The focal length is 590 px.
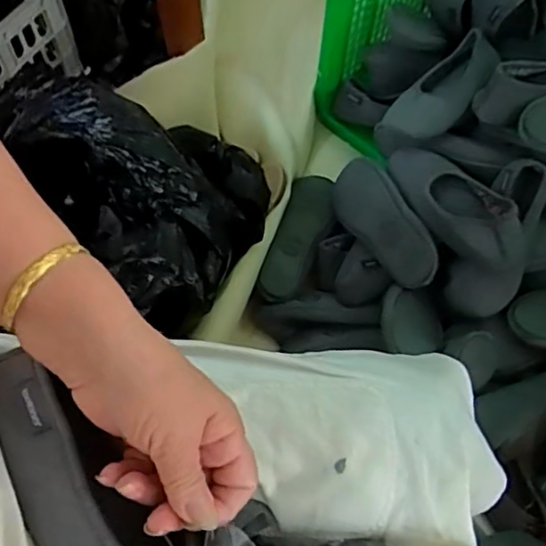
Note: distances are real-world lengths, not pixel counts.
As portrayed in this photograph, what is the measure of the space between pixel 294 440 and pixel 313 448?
0.044ft

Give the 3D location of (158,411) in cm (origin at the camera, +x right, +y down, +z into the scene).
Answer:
(-5.6, 6.7, 27.7)

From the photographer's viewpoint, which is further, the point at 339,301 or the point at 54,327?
the point at 339,301

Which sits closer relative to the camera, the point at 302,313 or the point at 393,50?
the point at 302,313

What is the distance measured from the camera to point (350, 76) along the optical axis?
1.064 metres

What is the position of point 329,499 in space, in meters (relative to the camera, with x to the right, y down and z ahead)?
(0.038, 0.152, 0.380)

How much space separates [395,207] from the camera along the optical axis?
878mm

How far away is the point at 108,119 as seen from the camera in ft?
2.199

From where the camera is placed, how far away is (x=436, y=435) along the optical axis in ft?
1.277

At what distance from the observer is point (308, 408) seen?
1.290 ft

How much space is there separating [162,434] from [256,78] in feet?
3.091

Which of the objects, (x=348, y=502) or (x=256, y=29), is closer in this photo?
(x=348, y=502)

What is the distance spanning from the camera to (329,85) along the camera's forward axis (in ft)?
3.509

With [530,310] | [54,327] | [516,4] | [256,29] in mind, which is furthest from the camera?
[256,29]

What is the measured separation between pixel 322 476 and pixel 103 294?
18.9cm

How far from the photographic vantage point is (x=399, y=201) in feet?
2.884

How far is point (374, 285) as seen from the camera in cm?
85.4

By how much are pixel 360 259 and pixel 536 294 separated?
252 mm

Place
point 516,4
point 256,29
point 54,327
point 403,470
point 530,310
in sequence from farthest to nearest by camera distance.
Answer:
point 256,29 > point 516,4 > point 530,310 > point 403,470 > point 54,327

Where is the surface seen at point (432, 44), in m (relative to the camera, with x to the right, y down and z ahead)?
(0.253, -0.357, 1.020)

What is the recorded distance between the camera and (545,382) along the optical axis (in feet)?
2.452

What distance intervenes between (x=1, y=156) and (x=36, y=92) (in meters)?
0.443

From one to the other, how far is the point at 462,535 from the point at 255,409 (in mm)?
175
